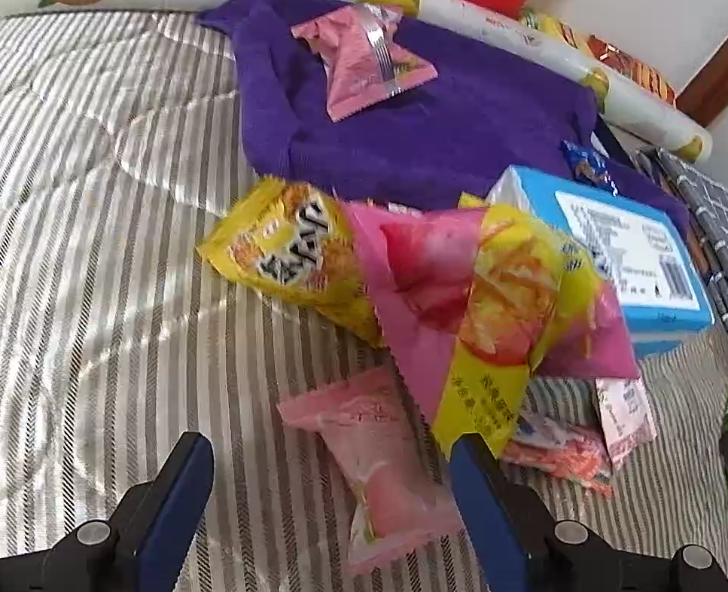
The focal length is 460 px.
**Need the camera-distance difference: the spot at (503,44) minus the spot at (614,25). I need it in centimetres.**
Depth difference is -15.0 cm.

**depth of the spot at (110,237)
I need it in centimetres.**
It's about 18.6 cm away.

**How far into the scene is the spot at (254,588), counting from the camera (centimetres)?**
I'd say 13.5 cm.

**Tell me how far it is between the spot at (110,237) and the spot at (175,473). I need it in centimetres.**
About 13.9 cm apart.

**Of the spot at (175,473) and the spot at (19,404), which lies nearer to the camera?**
The spot at (175,473) is nearer the lens.

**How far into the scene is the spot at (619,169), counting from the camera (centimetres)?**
Approximately 36.2 cm.

